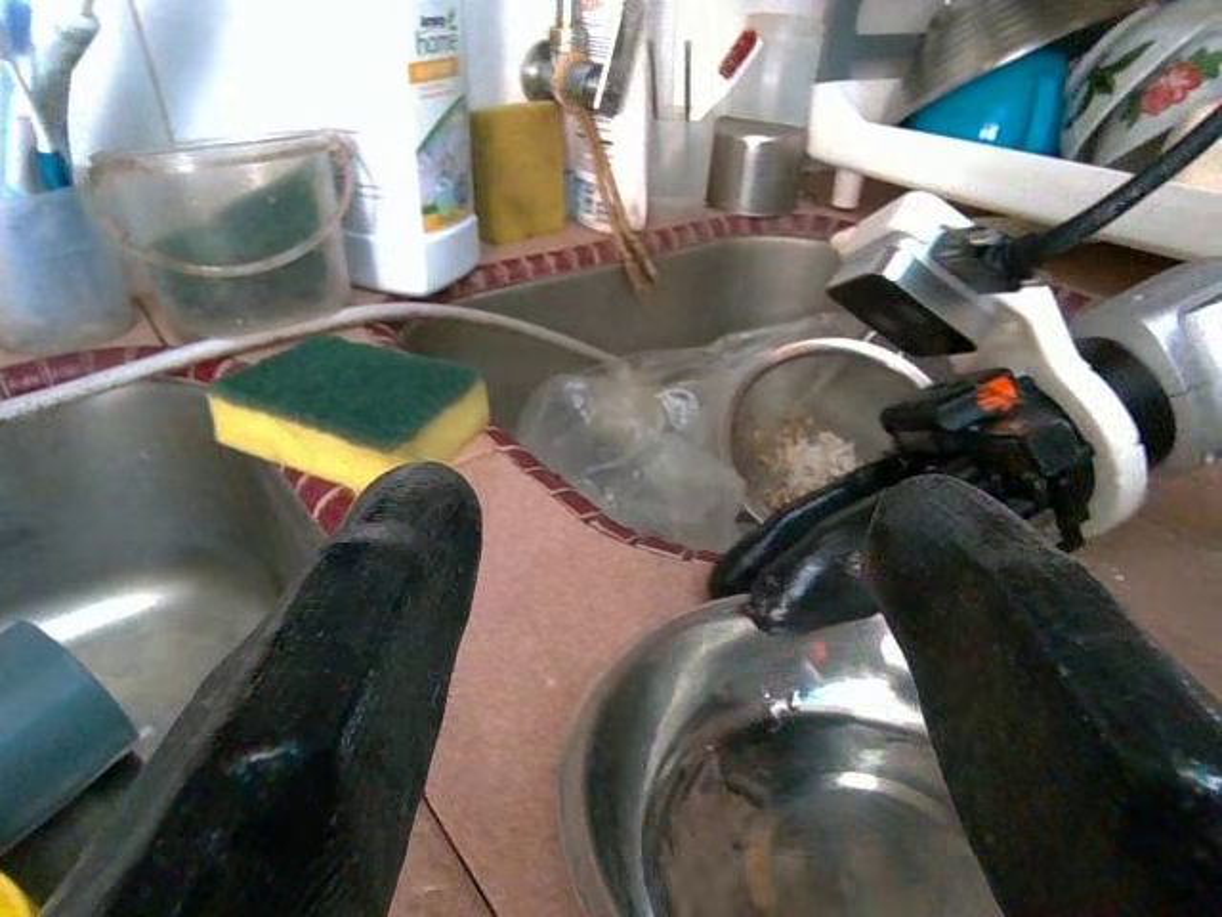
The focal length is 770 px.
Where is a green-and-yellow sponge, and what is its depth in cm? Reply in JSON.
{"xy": [333, 409], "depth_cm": 30.4}
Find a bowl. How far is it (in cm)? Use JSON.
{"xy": [1135, 48], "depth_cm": 53.4}
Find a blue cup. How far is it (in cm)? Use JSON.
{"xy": [65, 730], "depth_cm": 32.3}
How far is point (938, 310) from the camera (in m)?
0.221
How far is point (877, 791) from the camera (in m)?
0.196
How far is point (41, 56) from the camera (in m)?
0.324
